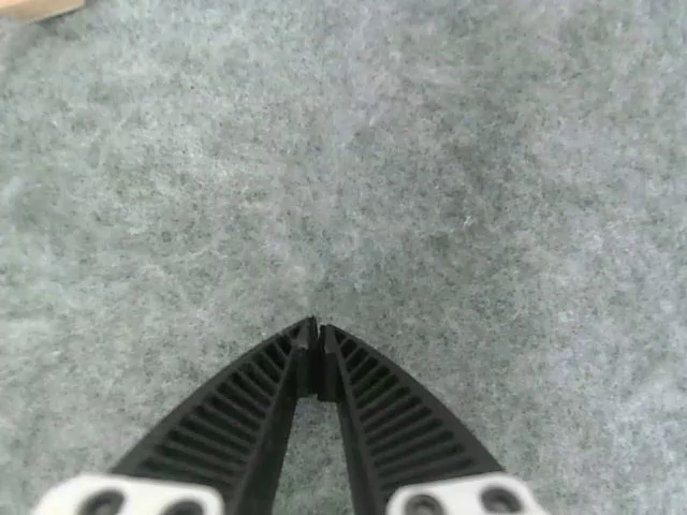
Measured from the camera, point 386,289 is 13.5 centimeters away.
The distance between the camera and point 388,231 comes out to 13.6 centimeters.
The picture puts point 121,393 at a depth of 12.7 centimeters.
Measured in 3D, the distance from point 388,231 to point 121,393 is 8.3 centimeters.
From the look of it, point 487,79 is 14.3 centimeters from the camera.
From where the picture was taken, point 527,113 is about 14.3 centimeters away.
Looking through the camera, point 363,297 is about 13.4 centimeters away.
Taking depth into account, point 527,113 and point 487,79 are 1.5 centimeters apart.
